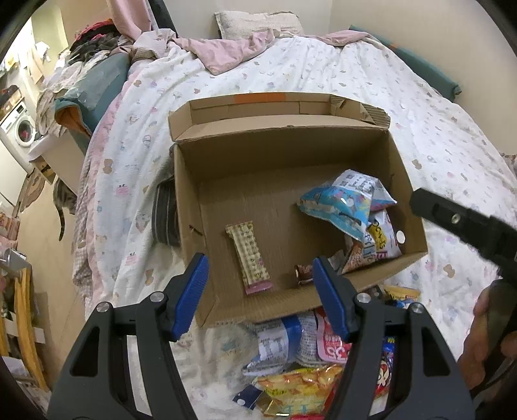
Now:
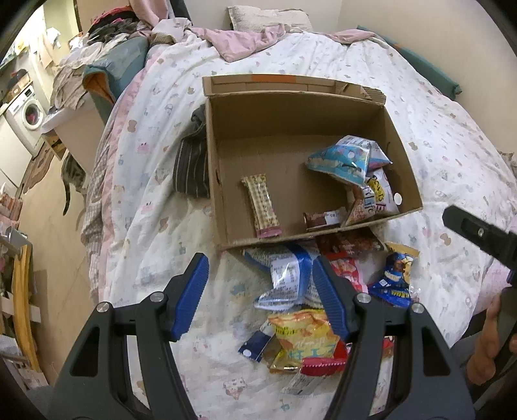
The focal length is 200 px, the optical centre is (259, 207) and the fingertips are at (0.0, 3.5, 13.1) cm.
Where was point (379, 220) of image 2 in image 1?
[379, 268]
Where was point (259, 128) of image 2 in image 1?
[243, 167]
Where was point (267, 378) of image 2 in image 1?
out of view
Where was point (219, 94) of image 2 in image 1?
[189, 138]
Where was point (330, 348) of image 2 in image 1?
[319, 404]
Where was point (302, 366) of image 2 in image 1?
out of view
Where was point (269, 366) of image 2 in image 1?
[262, 411]
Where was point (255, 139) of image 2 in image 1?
[239, 178]
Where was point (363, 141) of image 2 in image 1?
[364, 183]
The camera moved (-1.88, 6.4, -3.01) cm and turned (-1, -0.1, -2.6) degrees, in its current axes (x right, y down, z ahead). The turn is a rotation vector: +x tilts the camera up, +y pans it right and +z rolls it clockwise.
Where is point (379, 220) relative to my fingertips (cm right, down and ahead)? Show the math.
Match in image 1: (379, 268)
Lens distortion: too large to triangulate
Estimated depth ≈ 20.4 cm
Right of the camera ≈ 14.1 cm
Down from the camera ≈ 1.6 cm
Offset = (right, down, depth) - fingertips = (14.1, 1.6, 20.4) - (0.0, 3.5, 13.1) = (14.1, -1.9, 7.3) cm
Between the fingers? no
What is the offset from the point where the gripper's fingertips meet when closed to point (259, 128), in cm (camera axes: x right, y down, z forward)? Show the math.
Match in image 1: (243, 167)
Lens distortion: too large to triangulate
Estimated depth ≈ 30.2 cm
Right of the camera ≈ 0.0 cm
Down from the camera ≈ -12.6 cm
Offset = (right, down, depth) - fingertips = (0.0, -12.6, 30.2) - (0.0, 3.5, 13.1) = (0.0, -16.1, 17.1) cm
Between the fingers? no
